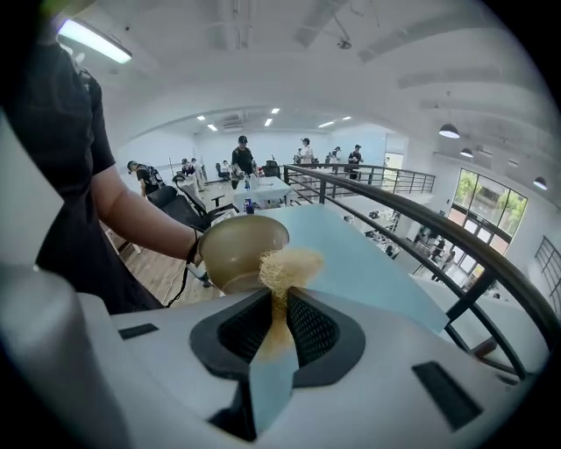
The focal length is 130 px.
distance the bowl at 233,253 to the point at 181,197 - 1.62 m
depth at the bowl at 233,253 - 0.12 m
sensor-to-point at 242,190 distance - 1.87 m
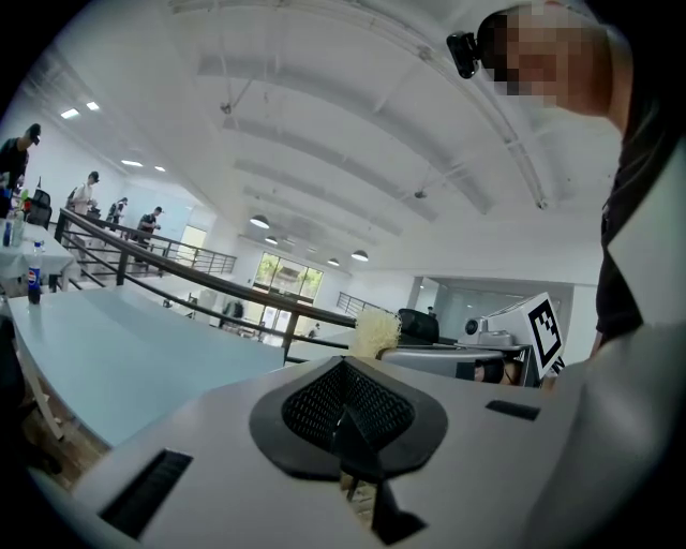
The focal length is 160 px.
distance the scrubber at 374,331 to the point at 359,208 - 4.99 m
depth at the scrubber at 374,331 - 0.13 m
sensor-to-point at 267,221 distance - 4.18 m
